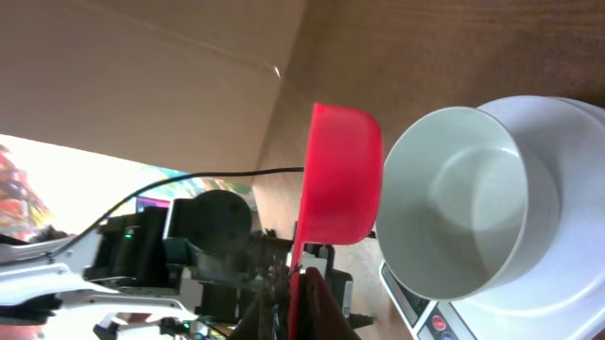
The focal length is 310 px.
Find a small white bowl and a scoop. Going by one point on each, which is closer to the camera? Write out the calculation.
Small white bowl: at (467, 220), depth ≈ 22.0 cm
Scoop: at (343, 163), depth ≈ 11.0 cm
Depths: 11.0 < 22.0
Closer: scoop
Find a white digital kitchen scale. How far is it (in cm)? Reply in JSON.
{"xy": [546, 306], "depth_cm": 16.9}
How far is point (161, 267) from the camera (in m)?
0.297
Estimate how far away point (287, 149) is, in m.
0.772
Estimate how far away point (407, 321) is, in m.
0.285
